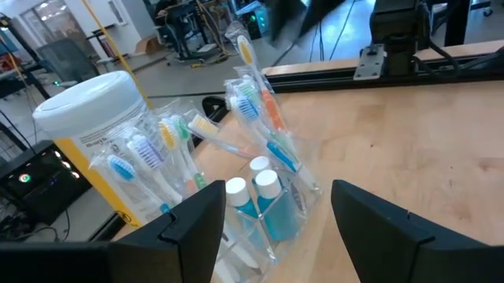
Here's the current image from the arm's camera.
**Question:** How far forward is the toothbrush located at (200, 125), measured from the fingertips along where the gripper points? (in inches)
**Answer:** 5.2 in more.

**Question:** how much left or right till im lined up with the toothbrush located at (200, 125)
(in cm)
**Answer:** Approximately 6.1 cm left.

